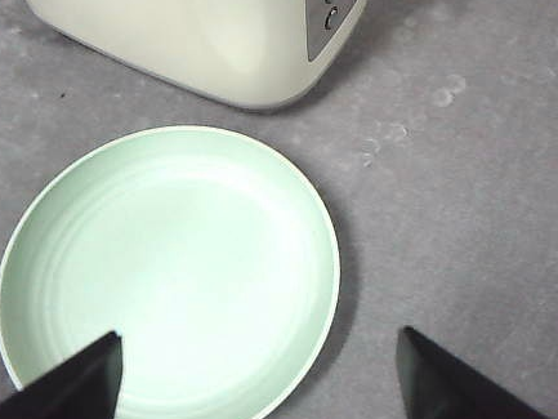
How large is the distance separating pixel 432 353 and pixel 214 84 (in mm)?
300

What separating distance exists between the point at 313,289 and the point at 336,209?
0.061m

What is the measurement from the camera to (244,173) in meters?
0.374

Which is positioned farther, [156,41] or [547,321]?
[156,41]

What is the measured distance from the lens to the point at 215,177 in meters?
0.379

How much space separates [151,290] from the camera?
13.73 inches

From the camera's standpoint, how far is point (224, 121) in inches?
16.08

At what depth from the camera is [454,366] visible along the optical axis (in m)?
0.102

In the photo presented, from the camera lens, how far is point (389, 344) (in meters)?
0.329

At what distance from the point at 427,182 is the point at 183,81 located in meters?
0.175

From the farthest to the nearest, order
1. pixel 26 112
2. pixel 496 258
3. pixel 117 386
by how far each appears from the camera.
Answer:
pixel 26 112 > pixel 496 258 > pixel 117 386

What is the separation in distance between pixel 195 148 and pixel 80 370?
0.287 metres

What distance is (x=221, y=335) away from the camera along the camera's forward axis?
0.334 m

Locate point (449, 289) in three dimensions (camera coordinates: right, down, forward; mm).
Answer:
(99, 46, 341)

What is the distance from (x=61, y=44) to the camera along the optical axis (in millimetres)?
452

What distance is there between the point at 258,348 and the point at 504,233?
16.2 cm

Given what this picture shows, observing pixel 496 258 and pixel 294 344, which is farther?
pixel 496 258

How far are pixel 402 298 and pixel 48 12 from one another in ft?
1.041

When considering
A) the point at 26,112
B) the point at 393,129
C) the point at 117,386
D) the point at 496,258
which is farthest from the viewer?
the point at 26,112

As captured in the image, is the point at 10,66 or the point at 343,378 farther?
the point at 10,66

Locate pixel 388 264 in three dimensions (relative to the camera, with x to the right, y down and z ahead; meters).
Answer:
(0.066, 0.033, 0.351)

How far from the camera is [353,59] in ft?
1.394

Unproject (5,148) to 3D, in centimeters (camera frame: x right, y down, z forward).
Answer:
(-19.4, -4.3, 40.9)
